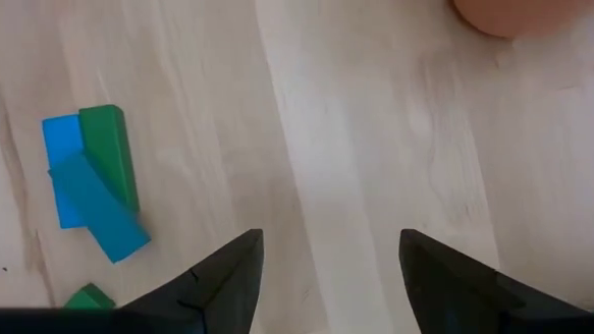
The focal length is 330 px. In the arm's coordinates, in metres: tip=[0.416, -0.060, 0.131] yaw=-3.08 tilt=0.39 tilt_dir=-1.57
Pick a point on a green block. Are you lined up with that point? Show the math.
Green block: pixel (107, 148)
Where the gripper would land: (310, 216)
Error right in the image ≈ -0.137 m
Error up in the image ≈ 0.046 m
Image right, in the arm's axes = (cos(yaw), sin(yaw)) = (cos(-3.08), sin(-3.08)) = (-0.998, -0.062)
Image up, in the arm's axes = (-sin(yaw), cos(yaw)) = (0.062, -0.998)
Move = error right × image right + error up × image up = -0.137 × (-0.998, -0.062) + 0.046 × (0.062, -0.998) = (0.140, -0.037) m
Goal = tip + move = (0.416, -0.060) + (0.140, -0.037) = (0.556, -0.097) m
Length of the move = √(0.140² + (-0.037)²) = 0.145 m
Lined up (within 0.02 m)? 0.145 ≥ 0.02, so no
